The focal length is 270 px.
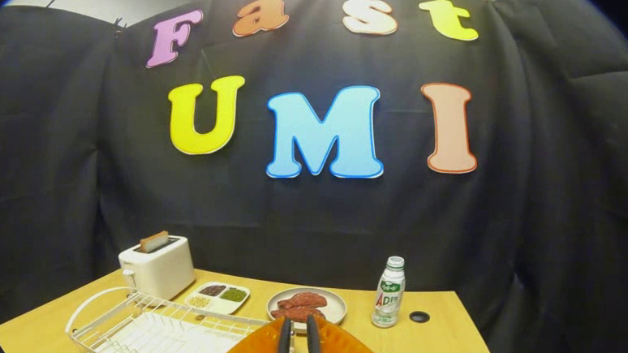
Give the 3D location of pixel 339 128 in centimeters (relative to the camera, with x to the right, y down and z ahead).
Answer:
(7.2, -15.7, 74.1)

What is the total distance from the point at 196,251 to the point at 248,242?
21.6 centimetres

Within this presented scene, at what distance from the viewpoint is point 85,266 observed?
2.481 feet

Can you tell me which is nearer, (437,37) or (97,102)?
(437,37)

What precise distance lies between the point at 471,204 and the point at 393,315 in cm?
42.6

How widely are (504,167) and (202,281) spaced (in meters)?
1.03

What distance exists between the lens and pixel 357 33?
0.75 metres

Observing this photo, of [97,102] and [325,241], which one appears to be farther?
[97,102]

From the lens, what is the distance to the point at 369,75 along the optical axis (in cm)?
73.1

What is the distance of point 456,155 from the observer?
678 mm

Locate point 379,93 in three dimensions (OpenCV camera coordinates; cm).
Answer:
(18.7, -27.7, 71.8)

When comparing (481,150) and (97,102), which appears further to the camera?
(97,102)

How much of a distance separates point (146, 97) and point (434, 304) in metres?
1.31

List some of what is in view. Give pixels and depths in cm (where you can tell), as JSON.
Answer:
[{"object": "black hole cover", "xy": [419, 316], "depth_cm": 53.7}, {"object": "wooden table", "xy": [454, 349], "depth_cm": 38.3}, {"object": "white toaster", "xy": [157, 264], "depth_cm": 56.0}, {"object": "small bottle", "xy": [389, 293], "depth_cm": 49.3}, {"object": "white wire dish rack", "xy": [143, 333]}]

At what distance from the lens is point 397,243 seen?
70.8cm

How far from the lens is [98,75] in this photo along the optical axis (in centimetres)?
82.9

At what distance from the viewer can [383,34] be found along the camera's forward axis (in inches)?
28.81

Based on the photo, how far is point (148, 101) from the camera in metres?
0.89
